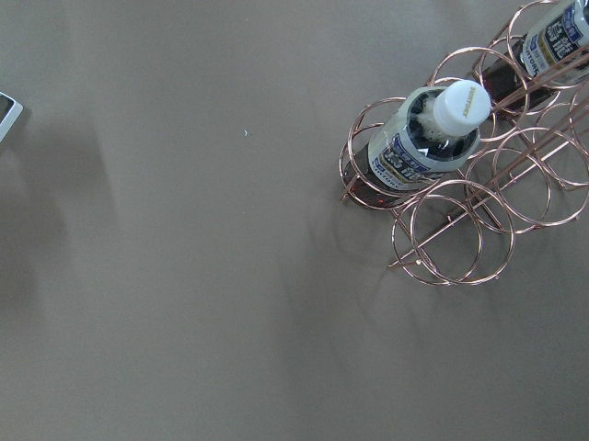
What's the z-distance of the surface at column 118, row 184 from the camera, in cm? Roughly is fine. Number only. 46
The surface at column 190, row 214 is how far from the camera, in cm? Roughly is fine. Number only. 46
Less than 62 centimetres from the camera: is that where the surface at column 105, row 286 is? Yes.
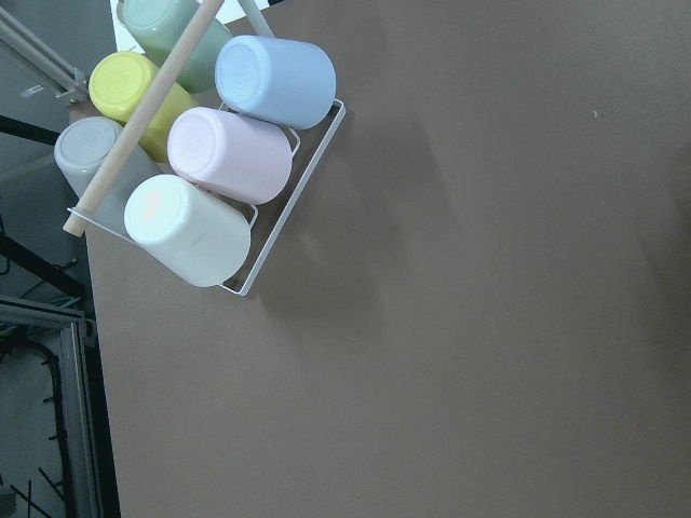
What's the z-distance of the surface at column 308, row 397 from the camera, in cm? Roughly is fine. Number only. 47
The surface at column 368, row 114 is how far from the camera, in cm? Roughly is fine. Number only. 53
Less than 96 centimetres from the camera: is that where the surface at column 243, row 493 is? Yes.
